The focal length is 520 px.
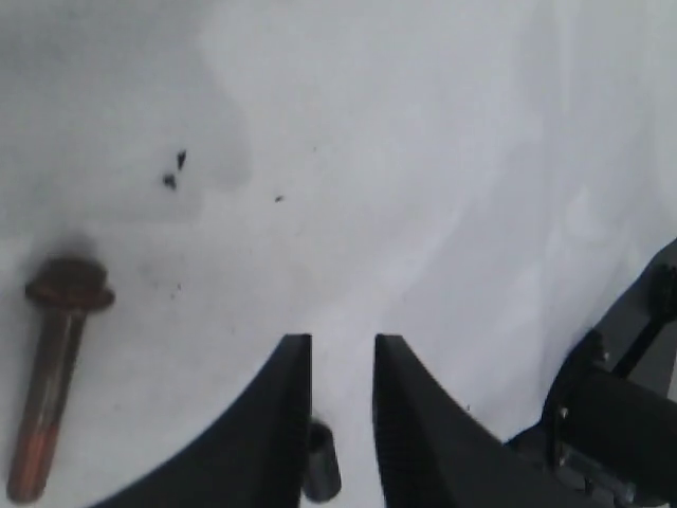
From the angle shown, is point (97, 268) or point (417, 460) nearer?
point (417, 460)

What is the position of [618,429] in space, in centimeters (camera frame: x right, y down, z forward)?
(21.0, 14.9, 39.8)

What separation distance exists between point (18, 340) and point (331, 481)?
157 millimetres

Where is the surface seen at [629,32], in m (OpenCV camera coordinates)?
(0.181, -0.124, 0.329)

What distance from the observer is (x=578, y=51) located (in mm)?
290

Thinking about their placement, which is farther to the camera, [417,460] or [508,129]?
[508,129]

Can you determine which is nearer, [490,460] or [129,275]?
[490,460]

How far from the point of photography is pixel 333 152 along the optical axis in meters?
0.19

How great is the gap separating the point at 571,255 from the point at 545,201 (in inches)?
2.90

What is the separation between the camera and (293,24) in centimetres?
16.1

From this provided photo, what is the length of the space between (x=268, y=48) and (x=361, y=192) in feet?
0.23

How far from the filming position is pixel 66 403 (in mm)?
148

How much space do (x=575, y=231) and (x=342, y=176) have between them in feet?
0.77

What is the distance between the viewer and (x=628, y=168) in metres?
0.40

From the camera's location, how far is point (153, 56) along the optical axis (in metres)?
0.14

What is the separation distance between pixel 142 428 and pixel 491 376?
237mm

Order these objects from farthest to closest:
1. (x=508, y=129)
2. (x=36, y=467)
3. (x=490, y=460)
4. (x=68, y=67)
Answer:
1. (x=508, y=129)
2. (x=36, y=467)
3. (x=68, y=67)
4. (x=490, y=460)

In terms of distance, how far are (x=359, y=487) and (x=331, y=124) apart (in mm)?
191

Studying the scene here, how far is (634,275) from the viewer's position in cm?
48.2

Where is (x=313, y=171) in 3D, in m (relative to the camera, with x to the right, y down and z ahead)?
(-0.009, -0.021, 0.185)

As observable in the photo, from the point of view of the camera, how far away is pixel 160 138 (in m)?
0.14

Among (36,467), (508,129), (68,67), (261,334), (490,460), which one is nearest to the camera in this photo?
(490,460)

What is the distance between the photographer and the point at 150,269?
0.503 ft
